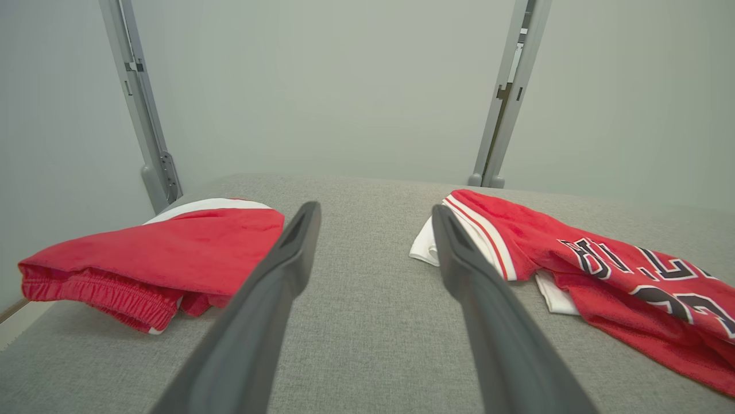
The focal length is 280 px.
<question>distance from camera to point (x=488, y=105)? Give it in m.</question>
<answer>0.77 m</answer>
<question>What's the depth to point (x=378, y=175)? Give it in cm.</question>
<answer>88 cm</answer>
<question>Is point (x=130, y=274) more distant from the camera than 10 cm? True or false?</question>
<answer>true</answer>
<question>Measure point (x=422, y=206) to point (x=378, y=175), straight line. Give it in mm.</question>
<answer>480 mm</answer>
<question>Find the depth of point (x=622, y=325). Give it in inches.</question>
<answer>9 in</answer>
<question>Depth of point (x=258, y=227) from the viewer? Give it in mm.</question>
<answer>296 mm</answer>
